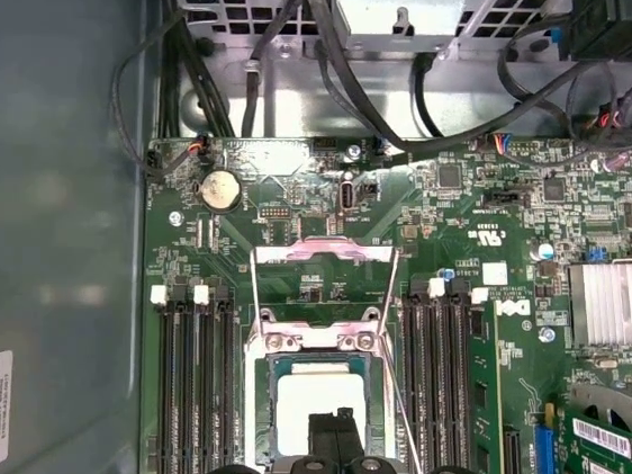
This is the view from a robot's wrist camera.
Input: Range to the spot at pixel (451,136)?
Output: 239 mm.
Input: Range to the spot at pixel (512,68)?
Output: 272 mm.
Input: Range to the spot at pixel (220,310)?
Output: 219 mm.
